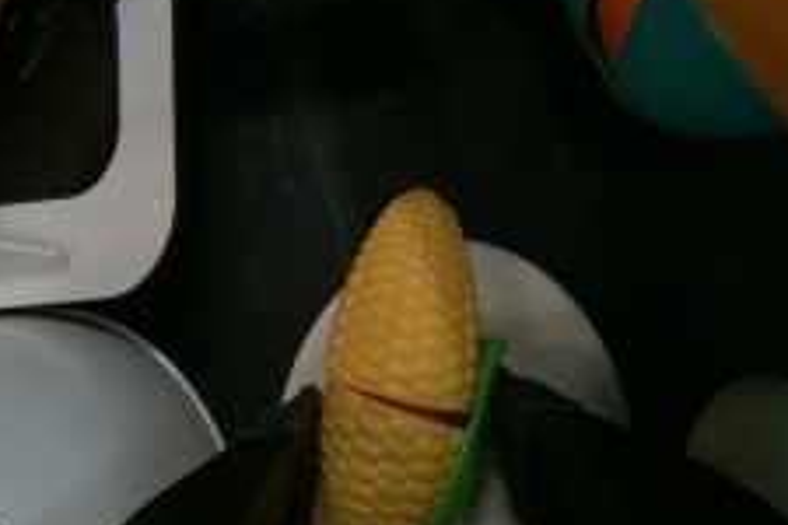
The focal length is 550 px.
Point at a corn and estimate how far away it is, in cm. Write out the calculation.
Pixel: (404, 330)
Endpoints: (327, 396), (467, 411)
Size in the image = sqrt((467 - 327)**2 + (411 - 396)**2) = 141 px
Actual size ~ 3.3 cm
Distance = focal length * actual size / size in the image = 550 * 3.3 / 141 = 12.9 cm
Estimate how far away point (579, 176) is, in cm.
16.3
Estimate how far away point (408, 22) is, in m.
0.171
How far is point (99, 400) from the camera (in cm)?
13.6
